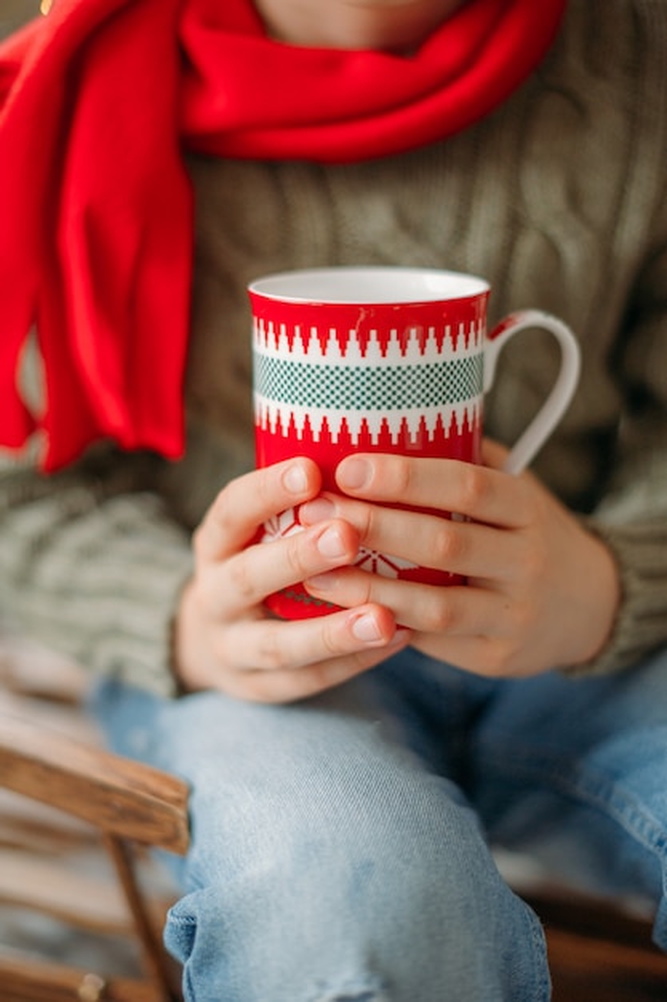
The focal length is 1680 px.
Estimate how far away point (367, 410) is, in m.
0.54
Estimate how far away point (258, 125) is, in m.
0.65
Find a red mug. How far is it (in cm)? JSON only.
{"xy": [383, 381], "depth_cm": 53.2}
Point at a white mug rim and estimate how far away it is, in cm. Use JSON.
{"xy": [370, 280], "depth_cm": 61.9}
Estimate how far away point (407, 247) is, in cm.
68.8
